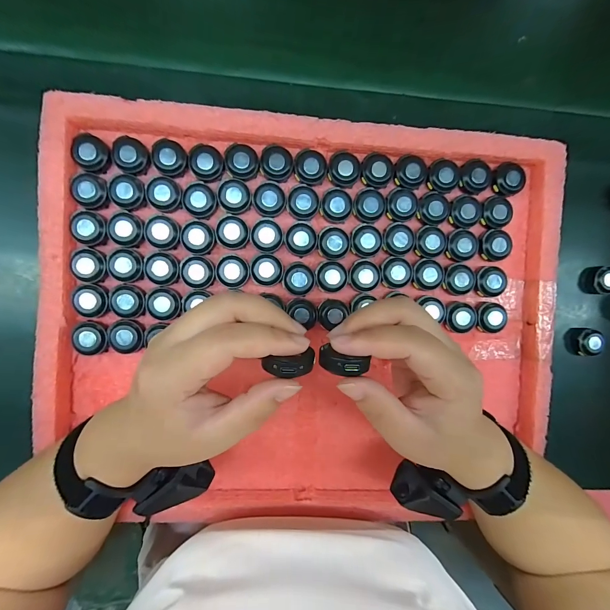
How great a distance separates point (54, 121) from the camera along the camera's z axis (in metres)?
0.255

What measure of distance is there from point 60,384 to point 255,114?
284mm

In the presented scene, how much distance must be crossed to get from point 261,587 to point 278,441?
0.109 metres

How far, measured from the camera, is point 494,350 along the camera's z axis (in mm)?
314

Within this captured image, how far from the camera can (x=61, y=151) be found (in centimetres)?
25.9

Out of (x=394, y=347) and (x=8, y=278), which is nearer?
(x=394, y=347)

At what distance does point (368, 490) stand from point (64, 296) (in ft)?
1.070

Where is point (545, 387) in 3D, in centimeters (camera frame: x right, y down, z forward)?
(23.0, 7.9, 30.4)

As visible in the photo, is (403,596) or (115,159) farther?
(115,159)

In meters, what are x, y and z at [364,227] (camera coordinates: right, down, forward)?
(0.054, -0.070, 0.289)

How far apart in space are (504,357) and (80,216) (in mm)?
411

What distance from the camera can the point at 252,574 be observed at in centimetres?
21.2

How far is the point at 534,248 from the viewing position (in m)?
0.307

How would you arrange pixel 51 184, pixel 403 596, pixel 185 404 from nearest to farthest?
pixel 185 404 → pixel 403 596 → pixel 51 184

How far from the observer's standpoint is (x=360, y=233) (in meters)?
0.288

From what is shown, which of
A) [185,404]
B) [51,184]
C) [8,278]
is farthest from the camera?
[8,278]

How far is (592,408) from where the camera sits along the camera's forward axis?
44.9 cm

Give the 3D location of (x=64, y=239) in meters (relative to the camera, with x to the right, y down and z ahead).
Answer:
(-0.201, -0.055, 0.265)

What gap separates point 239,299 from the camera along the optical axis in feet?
0.555

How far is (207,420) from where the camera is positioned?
16.8 cm

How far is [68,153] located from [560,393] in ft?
2.242

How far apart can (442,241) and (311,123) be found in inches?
6.21
